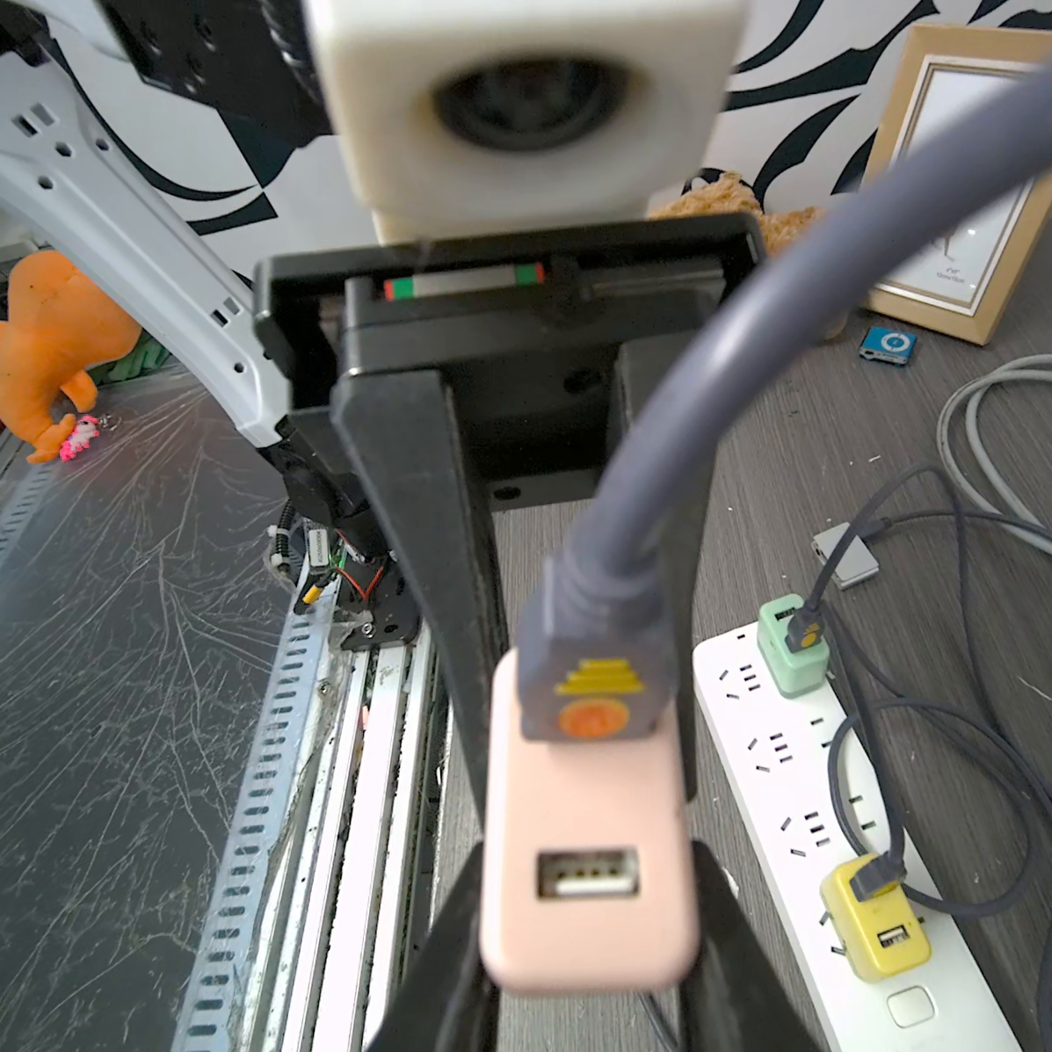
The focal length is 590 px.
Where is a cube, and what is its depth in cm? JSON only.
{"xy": [586, 871], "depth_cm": 7.0}
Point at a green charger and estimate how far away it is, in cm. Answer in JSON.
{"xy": [784, 661], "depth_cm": 32.5}
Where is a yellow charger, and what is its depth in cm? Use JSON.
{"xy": [876, 922], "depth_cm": 25.1}
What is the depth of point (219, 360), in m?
0.358
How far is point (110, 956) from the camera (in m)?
0.375
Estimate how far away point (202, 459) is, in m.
0.627
